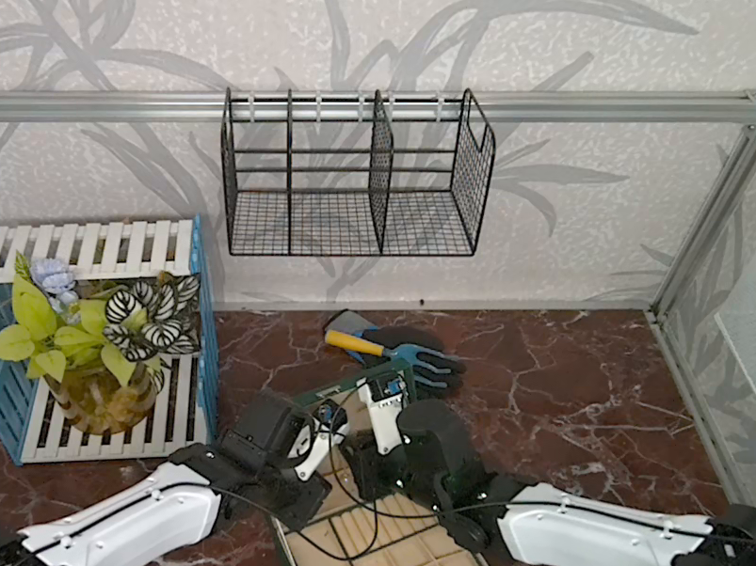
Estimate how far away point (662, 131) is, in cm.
102.3
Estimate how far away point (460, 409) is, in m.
1.09
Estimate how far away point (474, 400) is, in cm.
111.2
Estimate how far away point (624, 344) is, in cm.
118.8
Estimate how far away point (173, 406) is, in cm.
107.2
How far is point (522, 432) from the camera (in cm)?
107.1
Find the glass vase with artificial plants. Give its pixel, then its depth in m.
(100, 350), 0.851 m
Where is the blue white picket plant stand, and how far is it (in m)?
(23, 409), 1.058 m
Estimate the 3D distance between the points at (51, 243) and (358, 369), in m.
0.51
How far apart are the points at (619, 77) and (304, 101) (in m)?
0.44
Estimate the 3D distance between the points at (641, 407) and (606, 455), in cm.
11.8
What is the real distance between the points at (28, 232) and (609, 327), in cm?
95.5
